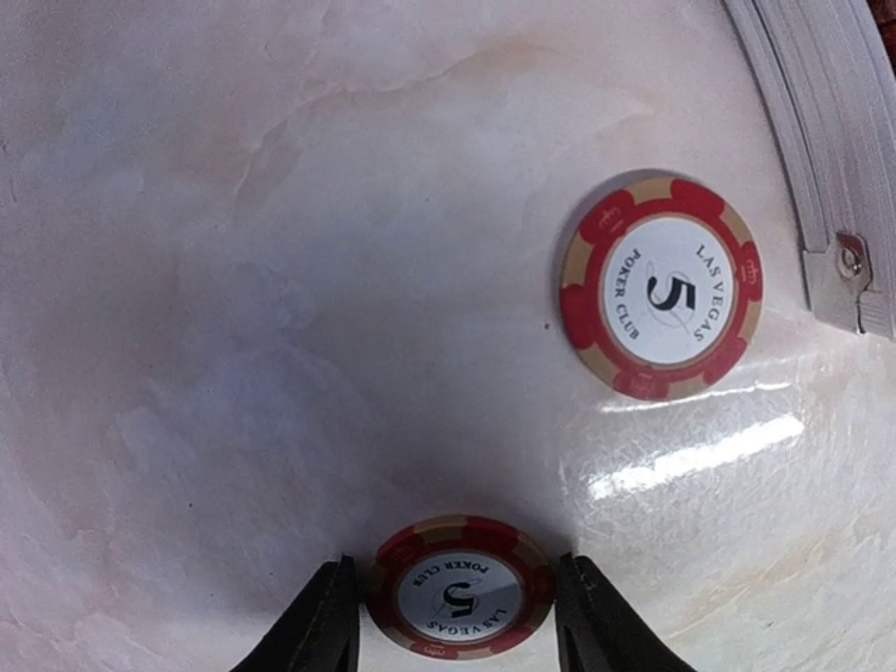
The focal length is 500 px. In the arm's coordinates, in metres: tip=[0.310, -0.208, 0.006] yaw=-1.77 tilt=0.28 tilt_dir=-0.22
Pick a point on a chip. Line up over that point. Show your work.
Chip: at (462, 584)
Spot straight below the gripper: (455, 581)
Error right in the image ≈ 0.001 m
Error up in the image ≈ 0.001 m
Image right, in the arm's axes = (cos(yaw), sin(yaw)) = (cos(-1.77), sin(-1.77)) = (-0.198, -0.980)
Image up, in the arm's axes = (-sin(yaw), cos(yaw)) = (0.980, -0.198)
Move = error right · image right + error up · image up = 0.001 · (-0.198, -0.980) + 0.001 · (0.980, -0.198) = (0.001, -0.001) m
Target = tip + move = (0.310, -0.208) + (0.001, -0.001) = (0.311, -0.209) m
Distance to move = √(0.001² + (-0.001)²) = 0.001 m
Lined up before moving (within 0.02 m)? 0.001 < 0.02, so yes
